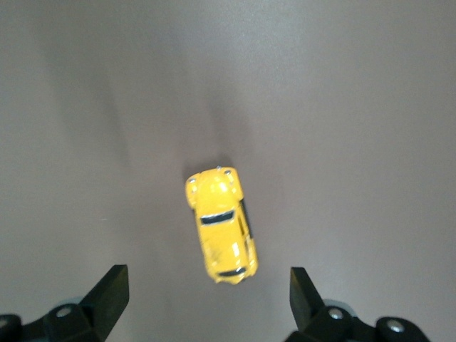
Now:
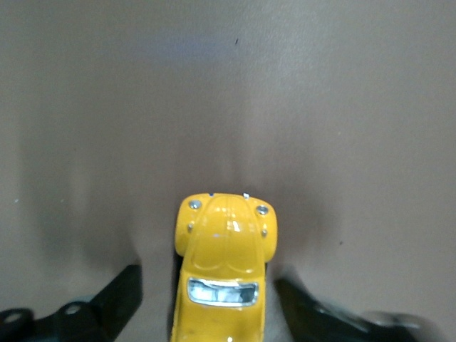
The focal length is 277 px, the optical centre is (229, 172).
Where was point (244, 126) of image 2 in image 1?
[243, 306]
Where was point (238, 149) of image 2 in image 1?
[244, 317]
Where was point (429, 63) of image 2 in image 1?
[329, 249]
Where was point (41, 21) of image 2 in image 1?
[135, 287]
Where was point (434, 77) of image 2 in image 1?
[334, 255]
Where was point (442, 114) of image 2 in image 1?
[345, 271]
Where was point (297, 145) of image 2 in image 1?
[272, 307]
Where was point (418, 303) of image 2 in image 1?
out of view
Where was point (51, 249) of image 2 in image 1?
out of view
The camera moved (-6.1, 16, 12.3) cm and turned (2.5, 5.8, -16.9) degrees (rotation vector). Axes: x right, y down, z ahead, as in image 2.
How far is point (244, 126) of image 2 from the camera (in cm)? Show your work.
Match in image 1: (243, 306)
Lens distortion: small
Without the rotation = (243, 306) rotated by (-2.5, -5.8, 16.9) degrees = (173, 316)
Disparity in y = 316 - 126 = 190 px
Pixels from centre = 316 - 172 = 144 px
Depth = (focal length * move down - pixels from centre * move ahead) / disparity = (277 * 16 - 144 * 12.3) / 190 = (4432 - 1771.2) / 190 = 2660.8 / 190 = 14.0 cm
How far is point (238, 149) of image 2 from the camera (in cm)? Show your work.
Match in image 1: (244, 317)
Lens distortion: small
Without the rotation = (244, 317) rotated by (-2.5, -5.8, 16.9) degrees = (170, 328)
Disparity in y = 328 - 149 = 179 px
Pixels from centre = 328 - 172 = 156 px
Depth = (focal length * move down - pixels from centre * move ahead) / disparity = (277 * 16 - 156 * 12.3) / 179 = (4432 - 1918.8) / 179 = 2513.2 / 179 = 14.0 cm
